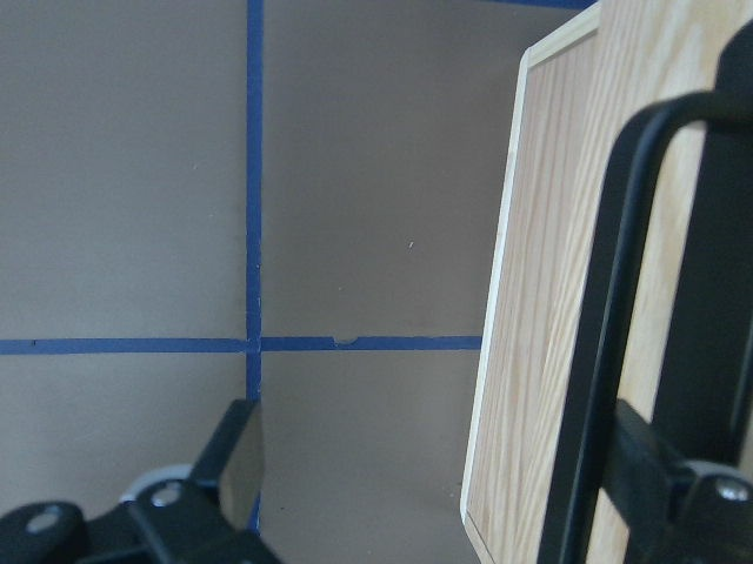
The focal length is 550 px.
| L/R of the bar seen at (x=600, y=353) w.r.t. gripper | Right |
